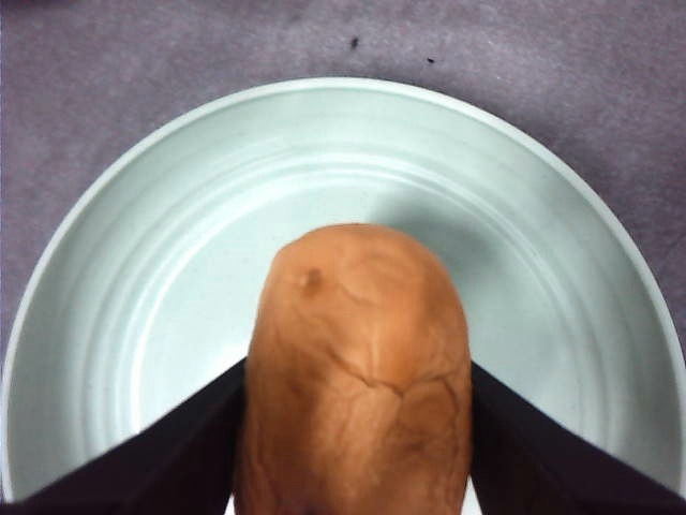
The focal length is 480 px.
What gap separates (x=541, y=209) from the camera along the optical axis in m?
0.15

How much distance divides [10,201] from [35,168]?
0.62 inches

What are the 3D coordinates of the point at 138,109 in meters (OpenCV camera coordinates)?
(-0.080, -0.055, 0.183)

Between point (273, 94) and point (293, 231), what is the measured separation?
0.04 metres

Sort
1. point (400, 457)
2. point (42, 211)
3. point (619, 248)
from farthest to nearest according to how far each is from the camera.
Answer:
point (42, 211) > point (619, 248) > point (400, 457)

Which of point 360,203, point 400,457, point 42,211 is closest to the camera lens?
point 400,457

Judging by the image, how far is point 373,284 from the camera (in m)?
0.09

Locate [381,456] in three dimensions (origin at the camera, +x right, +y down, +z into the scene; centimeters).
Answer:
(0.5, 3.3, 8.1)

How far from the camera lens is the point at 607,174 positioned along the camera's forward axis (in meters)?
0.16

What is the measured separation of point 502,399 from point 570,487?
0.079ft

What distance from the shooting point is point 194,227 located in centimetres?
16.7

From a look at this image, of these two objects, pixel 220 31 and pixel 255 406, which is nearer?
pixel 255 406

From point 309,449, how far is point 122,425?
113mm

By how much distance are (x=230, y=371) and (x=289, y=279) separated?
0.02m

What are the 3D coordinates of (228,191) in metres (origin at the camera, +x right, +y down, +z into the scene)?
(-0.042, -0.022, 0.166)

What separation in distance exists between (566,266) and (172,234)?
0.421ft

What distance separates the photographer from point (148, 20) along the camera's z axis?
18.6 centimetres

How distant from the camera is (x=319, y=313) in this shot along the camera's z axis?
88 mm

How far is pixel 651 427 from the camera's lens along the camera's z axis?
13.6cm

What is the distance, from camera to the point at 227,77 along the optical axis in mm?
180

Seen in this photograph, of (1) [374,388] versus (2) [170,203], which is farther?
(2) [170,203]

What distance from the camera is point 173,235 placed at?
0.17 metres

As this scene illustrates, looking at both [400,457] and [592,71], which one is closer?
[400,457]
